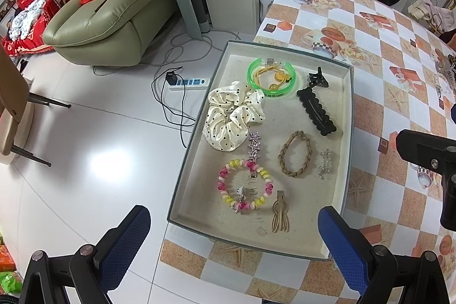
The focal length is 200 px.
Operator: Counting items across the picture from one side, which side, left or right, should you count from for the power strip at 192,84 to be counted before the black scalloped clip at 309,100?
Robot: Left.
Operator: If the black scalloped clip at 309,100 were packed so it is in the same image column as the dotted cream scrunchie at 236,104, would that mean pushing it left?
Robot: Yes.
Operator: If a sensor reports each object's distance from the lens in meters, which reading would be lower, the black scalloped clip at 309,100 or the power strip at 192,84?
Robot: The black scalloped clip.
